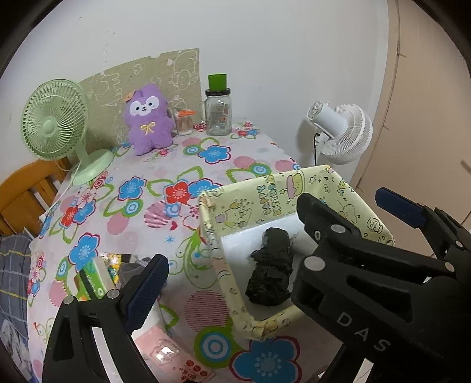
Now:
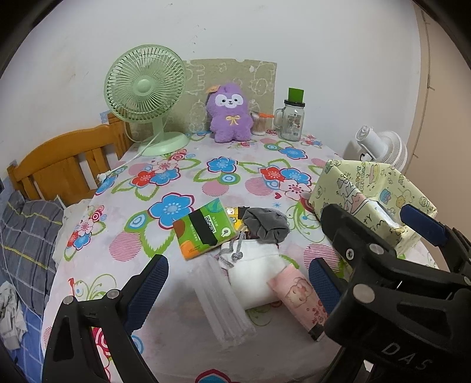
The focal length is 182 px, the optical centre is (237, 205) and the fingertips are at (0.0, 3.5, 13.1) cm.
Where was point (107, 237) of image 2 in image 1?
[47, 284]
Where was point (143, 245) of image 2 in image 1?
[67, 292]
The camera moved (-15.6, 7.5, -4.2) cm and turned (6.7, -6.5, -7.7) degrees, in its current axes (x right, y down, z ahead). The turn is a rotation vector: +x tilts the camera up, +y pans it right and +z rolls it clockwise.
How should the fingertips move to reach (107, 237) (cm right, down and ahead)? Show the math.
In image 1: (47, 284)
Lens distortion: too large to triangulate
Depth by eye ~ 24.4 cm
Right of the camera ~ -21.9 cm
Down from the camera ~ 5.3 cm
From the fingertips = (right, down, depth) - fingertips = (-21.9, 5.3, 24.4) - (0.0, 3.5, 13.1) = (-21.9, 1.8, 11.3) cm
Between the fingers? no
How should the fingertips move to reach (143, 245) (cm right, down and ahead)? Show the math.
In image 1: (67, 292)
Lens distortion: too large to triangulate
Depth by eye ~ 24.1 cm
Right of the camera ~ -14.0 cm
Down from the camera ~ 5.9 cm
From the fingertips = (right, down, depth) - fingertips = (-14.0, 5.9, 24.1) - (0.0, 3.5, 13.1) = (-14.0, 2.4, 11.0) cm
Between the fingers? no
